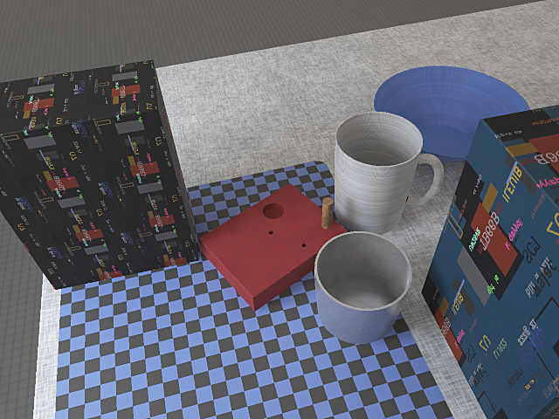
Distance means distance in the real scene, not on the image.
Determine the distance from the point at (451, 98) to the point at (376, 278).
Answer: roughly 32 centimeters
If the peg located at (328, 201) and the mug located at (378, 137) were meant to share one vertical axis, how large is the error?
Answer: roughly 7 centimeters
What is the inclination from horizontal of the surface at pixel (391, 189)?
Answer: roughly 87 deg
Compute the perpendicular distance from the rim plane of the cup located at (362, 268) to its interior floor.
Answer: roughly 7 centimeters
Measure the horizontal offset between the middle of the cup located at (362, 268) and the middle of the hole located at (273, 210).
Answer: roughly 14 centimeters
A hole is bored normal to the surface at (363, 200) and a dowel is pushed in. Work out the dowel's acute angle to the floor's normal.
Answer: roughly 87 deg
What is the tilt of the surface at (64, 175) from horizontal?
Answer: roughly 90 deg
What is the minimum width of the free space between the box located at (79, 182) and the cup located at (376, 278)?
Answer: roughly 14 centimeters
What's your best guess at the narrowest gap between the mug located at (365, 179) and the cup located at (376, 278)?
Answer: roughly 5 centimeters
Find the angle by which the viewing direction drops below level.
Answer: roughly 48 deg
